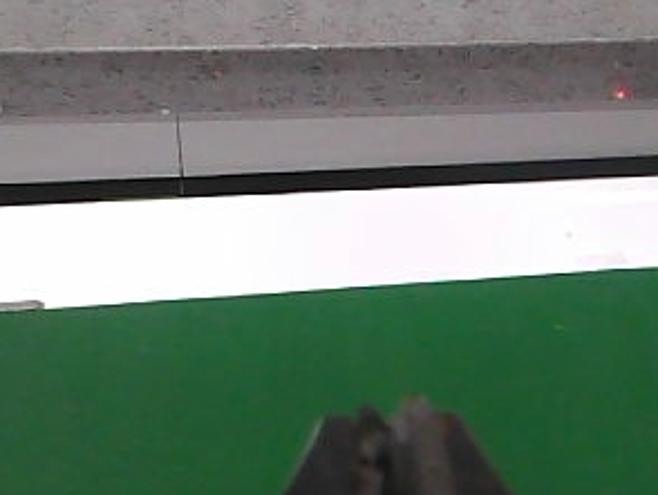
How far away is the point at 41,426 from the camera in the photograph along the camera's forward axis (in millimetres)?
397

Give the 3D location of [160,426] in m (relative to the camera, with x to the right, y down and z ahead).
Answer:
(-0.060, 0.064, 0.398)

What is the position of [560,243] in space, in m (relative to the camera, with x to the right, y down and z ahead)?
(0.129, -0.002, 0.603)

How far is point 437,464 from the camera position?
10.3cm

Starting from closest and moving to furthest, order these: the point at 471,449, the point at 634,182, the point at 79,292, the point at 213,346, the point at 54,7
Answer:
the point at 471,449 < the point at 213,346 < the point at 79,292 < the point at 54,7 < the point at 634,182

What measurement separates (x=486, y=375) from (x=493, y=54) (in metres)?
0.24

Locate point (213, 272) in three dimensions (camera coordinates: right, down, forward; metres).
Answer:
(-0.060, 0.013, 0.578)

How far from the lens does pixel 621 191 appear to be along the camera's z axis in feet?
2.12

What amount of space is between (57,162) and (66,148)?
0.035 ft

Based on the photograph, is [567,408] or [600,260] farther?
[600,260]

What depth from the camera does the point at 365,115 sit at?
617 millimetres

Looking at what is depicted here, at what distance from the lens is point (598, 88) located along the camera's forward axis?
2.024 ft

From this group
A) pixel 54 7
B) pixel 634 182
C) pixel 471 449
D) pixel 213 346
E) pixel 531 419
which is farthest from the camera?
pixel 634 182

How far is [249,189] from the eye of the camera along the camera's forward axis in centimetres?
64.6

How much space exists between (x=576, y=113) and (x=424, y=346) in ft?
0.85

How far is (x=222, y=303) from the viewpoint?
1.481 feet

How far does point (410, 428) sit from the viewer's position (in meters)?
0.11

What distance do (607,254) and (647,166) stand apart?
0.327 ft

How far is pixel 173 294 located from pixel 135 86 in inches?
4.51

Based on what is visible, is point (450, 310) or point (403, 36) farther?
point (403, 36)

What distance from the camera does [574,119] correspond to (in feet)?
2.10

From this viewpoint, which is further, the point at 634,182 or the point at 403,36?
the point at 634,182

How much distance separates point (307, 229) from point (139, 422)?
0.23 metres
